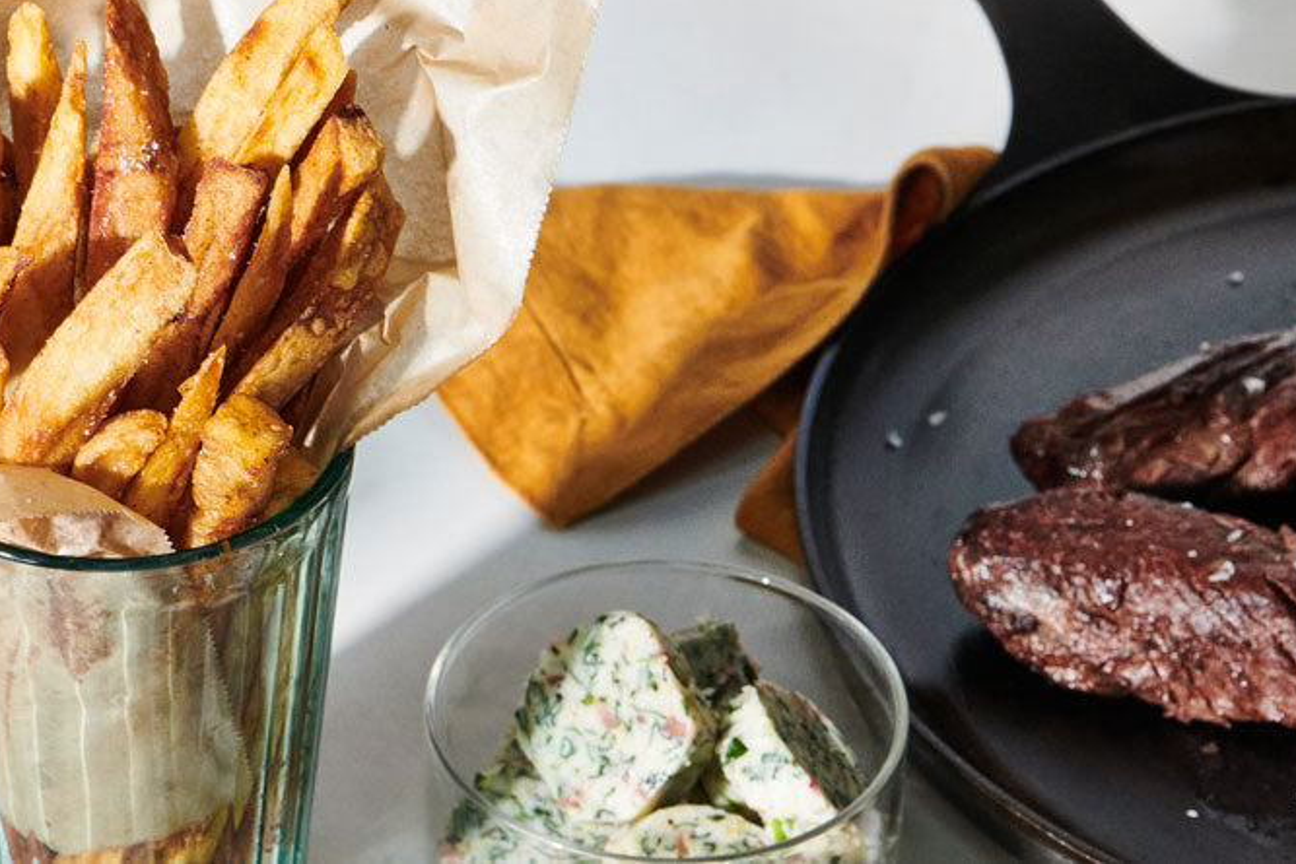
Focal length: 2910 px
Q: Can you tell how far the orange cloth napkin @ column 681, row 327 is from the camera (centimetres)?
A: Estimated at 73.7 cm.
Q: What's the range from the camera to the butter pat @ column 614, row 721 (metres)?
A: Approximately 0.534 m.
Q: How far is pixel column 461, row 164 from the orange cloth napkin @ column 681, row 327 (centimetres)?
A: Just about 22.9 cm.
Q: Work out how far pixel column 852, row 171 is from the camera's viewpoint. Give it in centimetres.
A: 84.3 cm, roughly.
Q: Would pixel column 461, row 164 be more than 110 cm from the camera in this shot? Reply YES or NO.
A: NO.
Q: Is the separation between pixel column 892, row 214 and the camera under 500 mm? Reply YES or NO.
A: NO.
